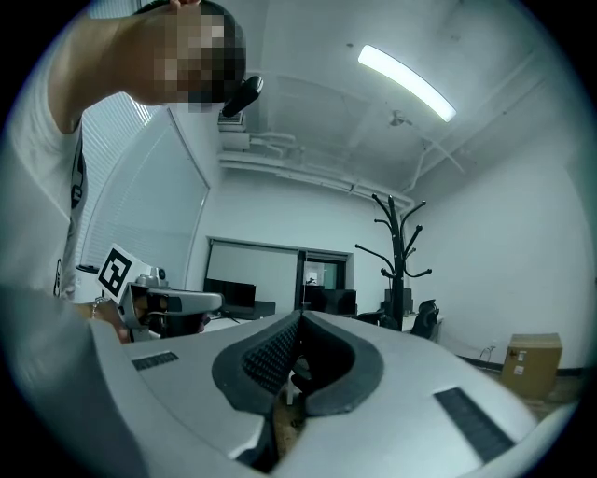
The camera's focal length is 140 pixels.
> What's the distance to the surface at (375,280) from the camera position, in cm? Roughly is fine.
227cm
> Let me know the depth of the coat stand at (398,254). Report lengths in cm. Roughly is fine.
57cm
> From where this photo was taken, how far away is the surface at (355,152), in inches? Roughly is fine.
93in
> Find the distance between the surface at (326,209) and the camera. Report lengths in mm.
2387mm
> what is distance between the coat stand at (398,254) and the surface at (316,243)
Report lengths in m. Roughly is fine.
1.64m
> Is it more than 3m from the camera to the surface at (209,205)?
no
